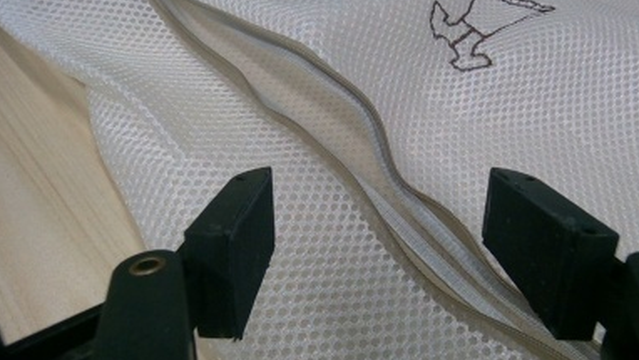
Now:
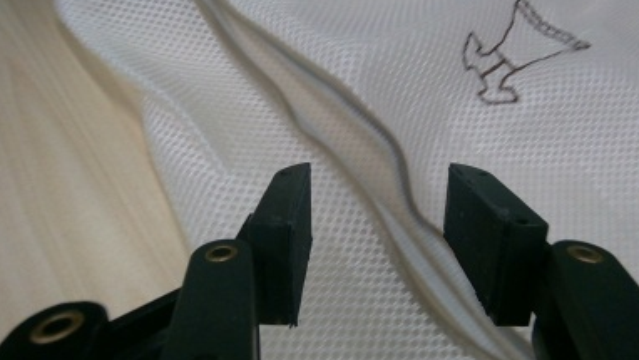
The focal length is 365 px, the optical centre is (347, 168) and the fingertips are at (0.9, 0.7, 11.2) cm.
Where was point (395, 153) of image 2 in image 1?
[371, 122]
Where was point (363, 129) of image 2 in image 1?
[331, 98]
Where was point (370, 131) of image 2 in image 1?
[340, 96]
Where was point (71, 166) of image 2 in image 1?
[4, 171]
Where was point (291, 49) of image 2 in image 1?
[249, 23]
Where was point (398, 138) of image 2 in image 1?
[372, 106]
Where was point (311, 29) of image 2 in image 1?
[269, 1]
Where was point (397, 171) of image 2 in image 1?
[375, 143]
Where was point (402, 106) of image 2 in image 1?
[372, 74]
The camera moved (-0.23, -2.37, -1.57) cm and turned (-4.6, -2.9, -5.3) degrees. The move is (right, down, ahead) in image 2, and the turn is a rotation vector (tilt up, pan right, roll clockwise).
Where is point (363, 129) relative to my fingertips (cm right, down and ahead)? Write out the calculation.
In image 1: (331, 98)
Lens distortion: small
Corrected for the turn = (331, 98) rotated by (4.6, 2.9, 5.3) degrees = (357, 67)
Disparity in y = 67 - 129 = -62 px
Pixels from centre = 67 - 168 = -101 px
Depth = (focal length * move down - pixels from centre * move ahead) / disparity = (365 * (-2.37) - (-101) * (-1.57)) / (-62) = (-865.05 - 158.57) / (-62) = -1023.62 / (-62) = 16.5 cm
Right of the camera = (x - centre x) * depth / focal length = (363 - 347) * 16.5 / 365 = 0.7 cm
Down from the camera = (y - centre y) * depth / focal length = (129 - 168) * 16.5 / 365 = -1.8 cm
From the fingertips = (right, down, depth) - fingertips = (0.7, -1.8, 16.5) - (0.9, 0.7, 11.2) = (-0.2, -2.5, 5.3) cm
Between the fingers? no
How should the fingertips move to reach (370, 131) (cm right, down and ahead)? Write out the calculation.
In image 1: (340, 96)
Lens distortion: small
Corrected for the turn = (340, 96) rotated by (4.6, 2.9, 5.3) degrees = (367, 65)
Disparity in y = 65 - 131 = -66 px
Pixels from centre = 65 - 168 = -103 px
Depth = (focal length * move down - pixels from centre * move ahead) / disparity = (365 * (-2.37) - (-103) * (-1.57)) / (-66) = (-865.05 - 161.71) / (-66) = -1026.76 / (-66) = 15.6 cm
Right of the camera = (x - centre x) * depth / focal length = (370 - 347) * 15.6 / 365 = 1.0 cm
Down from the camera = (y - centre y) * depth / focal length = (131 - 168) * 15.6 / 365 = -1.6 cm
From the fingertips = (right, down, depth) - fingertips = (1.0, -1.6, 15.6) - (0.9, 0.7, 11.2) = (0.1, -2.3, 4.4) cm
Between the fingers? no
